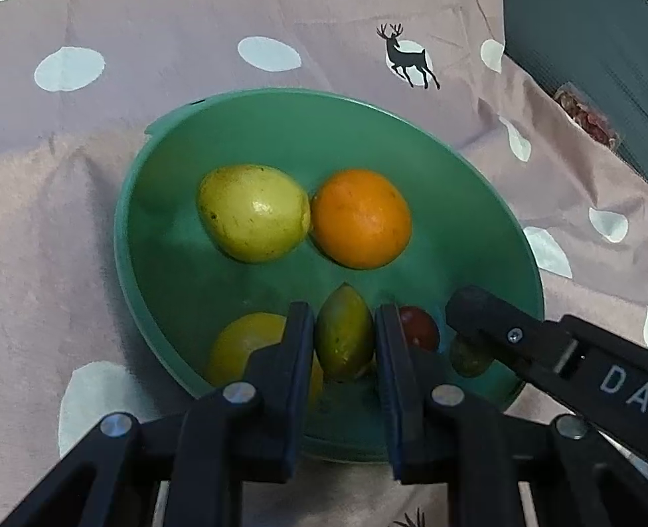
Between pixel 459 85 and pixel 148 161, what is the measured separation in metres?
0.448

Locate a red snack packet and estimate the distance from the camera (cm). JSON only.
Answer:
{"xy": [587, 118], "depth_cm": 45.7}

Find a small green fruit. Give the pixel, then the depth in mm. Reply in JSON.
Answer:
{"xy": [471, 356], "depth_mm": 137}

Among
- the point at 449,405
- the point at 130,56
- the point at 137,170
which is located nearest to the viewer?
the point at 449,405

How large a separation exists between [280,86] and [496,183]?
236mm

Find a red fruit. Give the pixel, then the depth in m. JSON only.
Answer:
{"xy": [421, 323], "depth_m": 0.219}

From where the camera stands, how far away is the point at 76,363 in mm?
153

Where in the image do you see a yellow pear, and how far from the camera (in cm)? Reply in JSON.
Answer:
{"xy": [252, 212], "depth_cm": 20.1}

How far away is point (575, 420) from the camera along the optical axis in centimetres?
6.8

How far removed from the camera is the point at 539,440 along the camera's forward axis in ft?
0.224

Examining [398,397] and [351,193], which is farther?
[351,193]

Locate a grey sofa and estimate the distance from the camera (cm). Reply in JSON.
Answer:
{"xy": [646, 44], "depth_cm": 45.1}

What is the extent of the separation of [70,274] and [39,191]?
0.063m

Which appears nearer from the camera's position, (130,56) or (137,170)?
(137,170)

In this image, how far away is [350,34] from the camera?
442mm

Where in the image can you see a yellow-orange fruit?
[242, 345]

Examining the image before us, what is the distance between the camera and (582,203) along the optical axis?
457mm

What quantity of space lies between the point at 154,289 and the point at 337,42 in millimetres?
373

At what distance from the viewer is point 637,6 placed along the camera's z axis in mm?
459

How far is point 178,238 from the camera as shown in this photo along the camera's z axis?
21.0 centimetres

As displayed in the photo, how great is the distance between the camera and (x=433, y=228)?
0.257 metres

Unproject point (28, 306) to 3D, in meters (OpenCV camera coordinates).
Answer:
(-0.148, 0.026, 0.164)

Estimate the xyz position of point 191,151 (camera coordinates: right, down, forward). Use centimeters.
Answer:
(-6.9, -5.6, 19.6)
